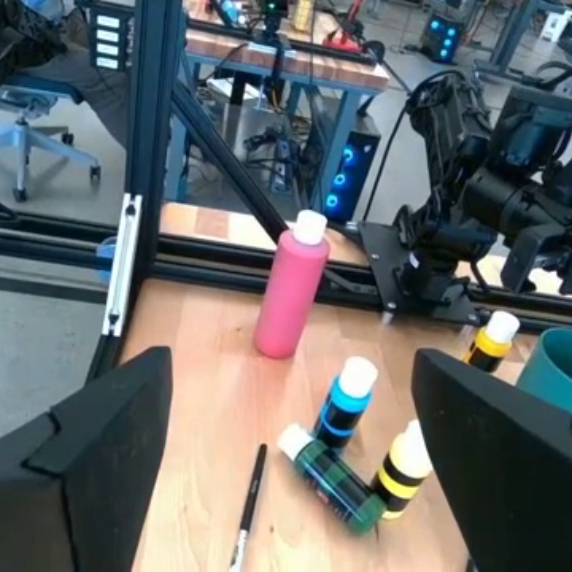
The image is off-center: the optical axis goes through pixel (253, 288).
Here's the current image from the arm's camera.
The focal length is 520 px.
Output the position of the pink bottle minus the position of the fingertips, along camera axes x right, y down, z forward, in millimeters. -> (39, -49, 371)
